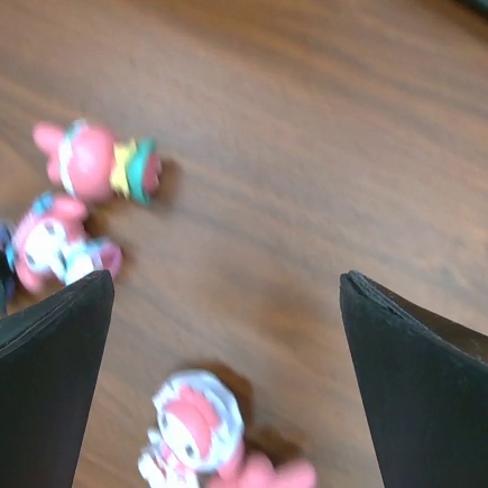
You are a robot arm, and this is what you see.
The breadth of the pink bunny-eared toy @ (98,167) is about 1.7 inches.
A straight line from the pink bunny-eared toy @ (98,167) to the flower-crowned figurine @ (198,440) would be 6.0 inches long.
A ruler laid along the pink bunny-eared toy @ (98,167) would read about 2.6 inches.
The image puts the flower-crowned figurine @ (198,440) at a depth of 8.7 inches.
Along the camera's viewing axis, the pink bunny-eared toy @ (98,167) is 9.6 inches out.
